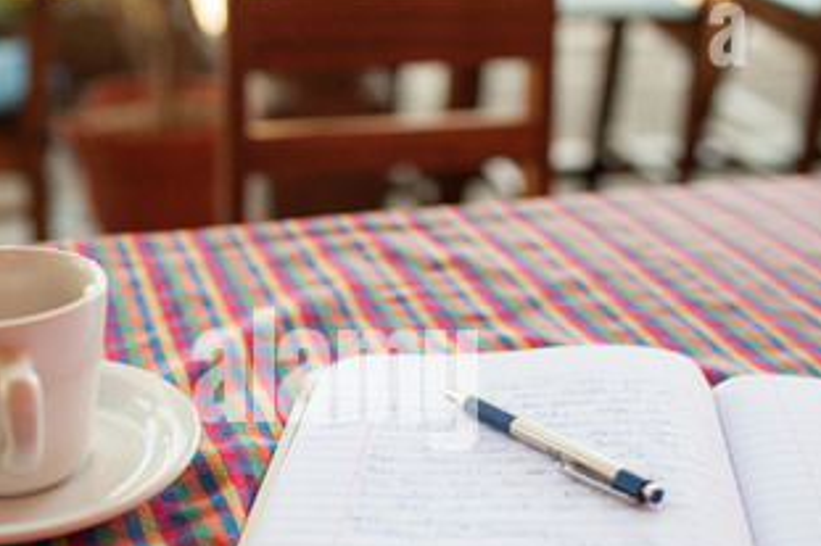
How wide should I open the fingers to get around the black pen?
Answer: 0.011 m
